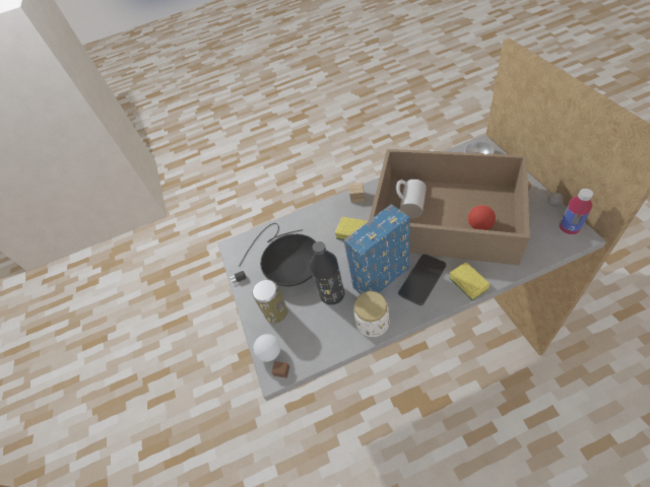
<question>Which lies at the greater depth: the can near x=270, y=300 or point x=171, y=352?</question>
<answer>point x=171, y=352</answer>
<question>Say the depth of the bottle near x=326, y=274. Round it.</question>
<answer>~0.99 m</answer>
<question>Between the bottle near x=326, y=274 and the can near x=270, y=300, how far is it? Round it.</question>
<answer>~0.15 m</answer>
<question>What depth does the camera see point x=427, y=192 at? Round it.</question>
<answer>~1.30 m</answer>
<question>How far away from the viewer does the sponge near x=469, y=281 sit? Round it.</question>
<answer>~1.05 m</answer>
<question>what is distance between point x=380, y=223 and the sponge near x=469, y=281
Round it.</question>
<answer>~0.29 m</answer>
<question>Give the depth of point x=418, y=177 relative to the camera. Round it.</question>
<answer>~1.32 m</answer>
